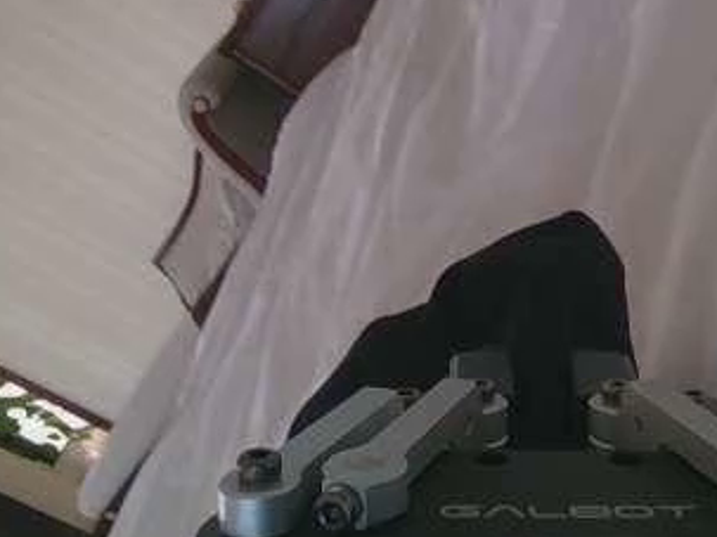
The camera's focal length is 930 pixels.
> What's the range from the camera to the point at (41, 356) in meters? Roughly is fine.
4.5
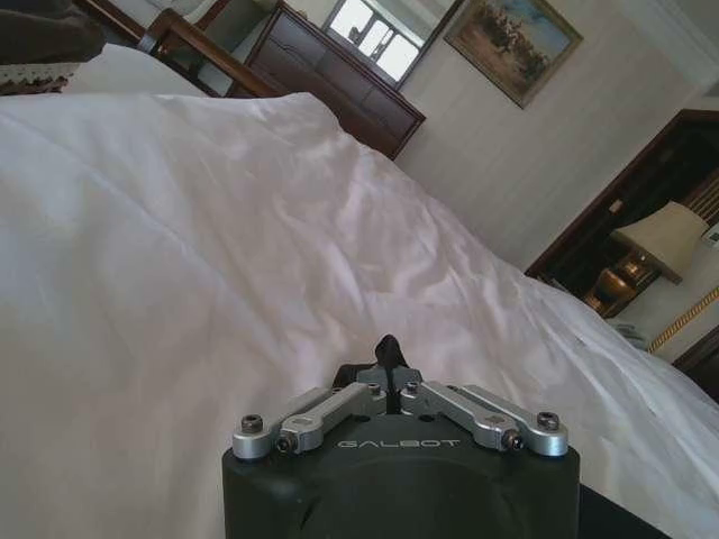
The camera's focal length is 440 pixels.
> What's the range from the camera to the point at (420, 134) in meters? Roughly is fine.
3.4
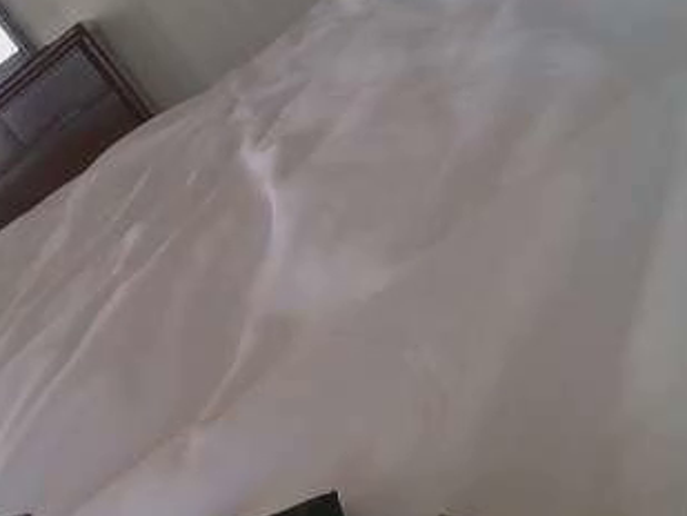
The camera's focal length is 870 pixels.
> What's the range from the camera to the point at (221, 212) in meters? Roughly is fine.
0.6
